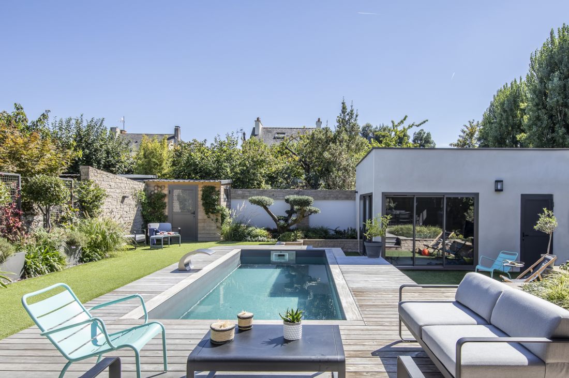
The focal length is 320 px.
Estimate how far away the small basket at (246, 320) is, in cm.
285.5
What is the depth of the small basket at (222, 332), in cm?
259.6
